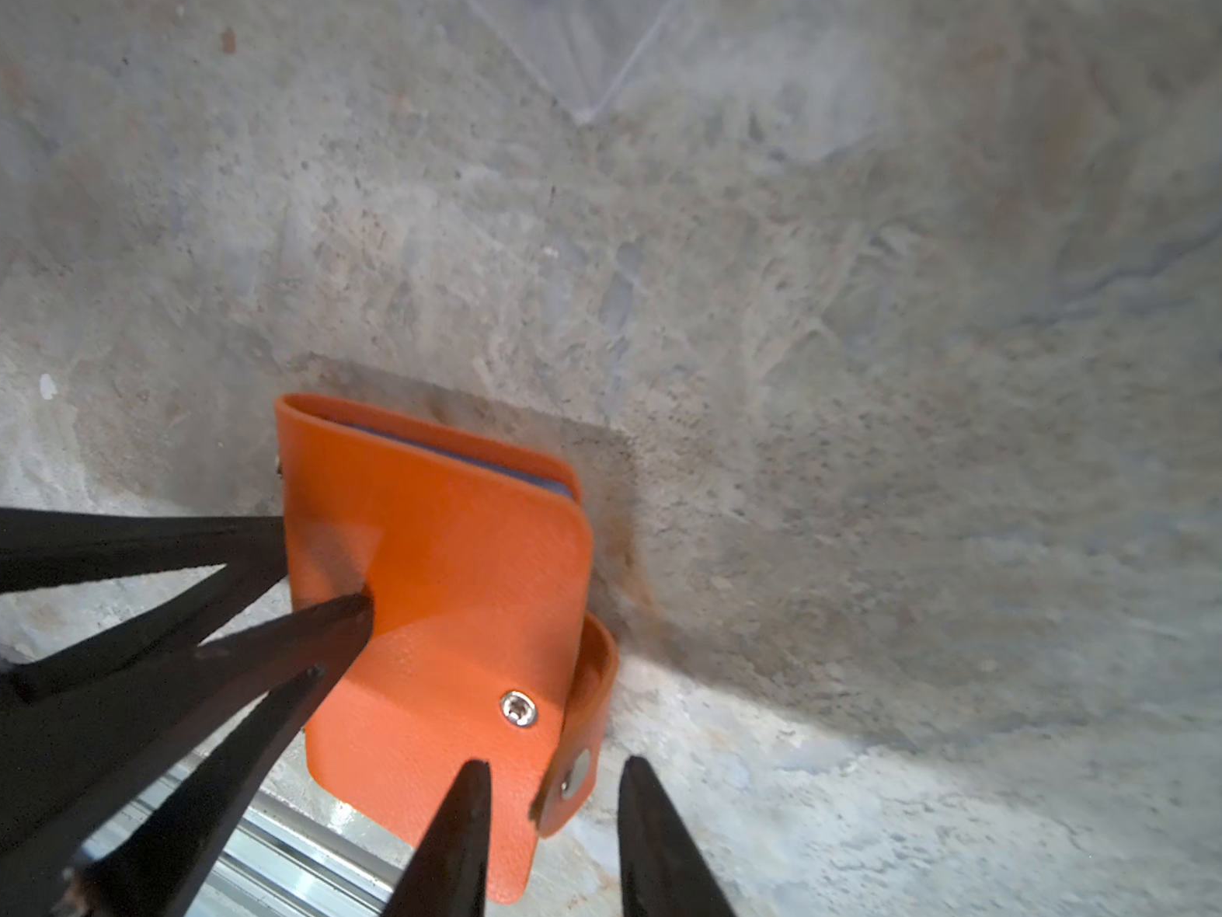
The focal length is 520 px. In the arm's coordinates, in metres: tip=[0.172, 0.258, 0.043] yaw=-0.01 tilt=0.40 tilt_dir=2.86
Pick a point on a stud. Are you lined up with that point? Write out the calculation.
Stud: at (519, 708)
Going straight down, the gripper lands at: (564, 736)
Offset right in the image: about -0.011 m
Offset up in the image: about 0.002 m
Image right, in the arm's axes = (cos(yaw), sin(yaw)) = (cos(-0.01), sin(-0.01)) = (1.000, -0.010)
Image up, in the arm's axes = (-sin(yaw), cos(yaw)) = (0.010, 1.000)
Move = offset right * image right + offset up * image up = -0.011 * (1.000, -0.010) + 0.002 * (0.010, 1.000) = (-0.011, 0.002) m
Goal = tip + move = (0.172, 0.258) + (-0.011, 0.002) = (0.161, 0.260) m
Length of the move = sqrt((-0.011)^2 + 0.002^2) = 0.011 m
Lined up (within 0.02 m)? 0.011 < 0.02, so yes
